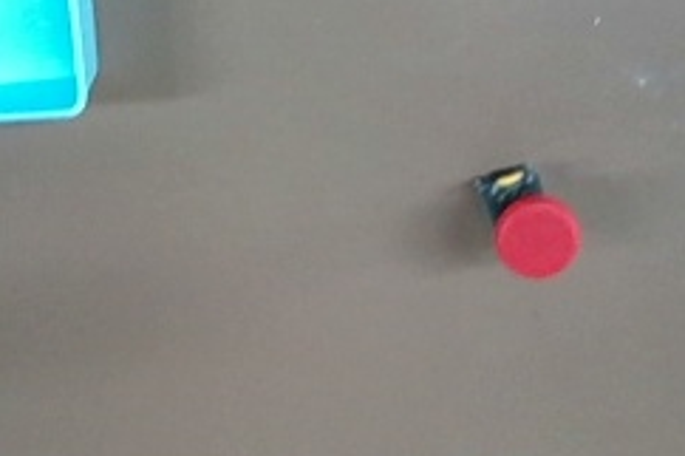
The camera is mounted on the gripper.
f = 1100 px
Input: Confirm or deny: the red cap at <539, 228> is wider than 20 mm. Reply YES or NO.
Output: YES
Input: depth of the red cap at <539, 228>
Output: 19.6 in
